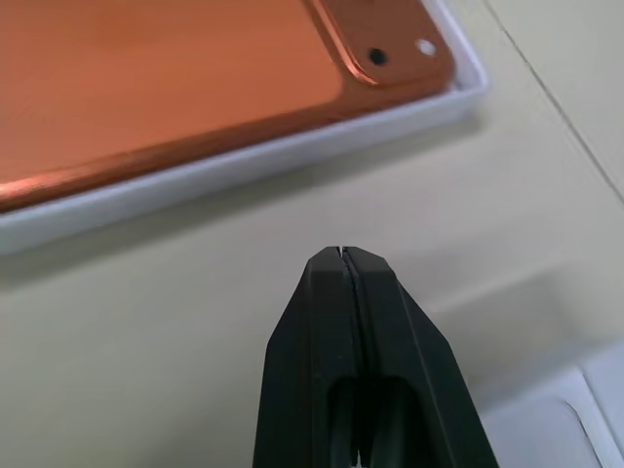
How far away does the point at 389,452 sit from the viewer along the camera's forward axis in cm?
6.2

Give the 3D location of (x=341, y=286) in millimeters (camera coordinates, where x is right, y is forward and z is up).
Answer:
(7, 74, -10)

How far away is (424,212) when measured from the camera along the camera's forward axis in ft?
0.435

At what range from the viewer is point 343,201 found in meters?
0.128

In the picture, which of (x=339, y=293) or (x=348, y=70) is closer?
(x=339, y=293)

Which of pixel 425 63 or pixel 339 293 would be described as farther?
pixel 425 63

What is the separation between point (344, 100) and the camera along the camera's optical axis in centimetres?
12.6

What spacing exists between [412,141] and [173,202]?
0.281ft

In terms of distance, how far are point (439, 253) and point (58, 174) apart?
11.6cm

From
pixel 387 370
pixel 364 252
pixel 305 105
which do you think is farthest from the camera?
pixel 305 105

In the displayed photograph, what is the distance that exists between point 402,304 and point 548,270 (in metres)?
0.093

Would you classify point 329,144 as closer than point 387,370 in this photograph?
No

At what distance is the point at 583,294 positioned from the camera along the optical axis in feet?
0.435

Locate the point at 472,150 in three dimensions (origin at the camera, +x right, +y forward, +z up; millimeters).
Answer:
(62, 145, 31)

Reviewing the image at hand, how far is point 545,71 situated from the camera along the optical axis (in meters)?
0.166

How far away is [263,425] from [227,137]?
0.084 metres

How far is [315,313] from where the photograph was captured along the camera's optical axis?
0.068m

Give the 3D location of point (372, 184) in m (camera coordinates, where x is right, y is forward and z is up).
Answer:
(0.023, 0.131, 0.017)

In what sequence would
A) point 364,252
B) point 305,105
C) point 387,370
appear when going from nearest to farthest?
point 387,370 → point 364,252 → point 305,105

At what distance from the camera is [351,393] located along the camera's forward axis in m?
0.058

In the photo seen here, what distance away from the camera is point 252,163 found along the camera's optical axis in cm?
11.7

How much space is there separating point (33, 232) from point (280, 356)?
0.272 ft
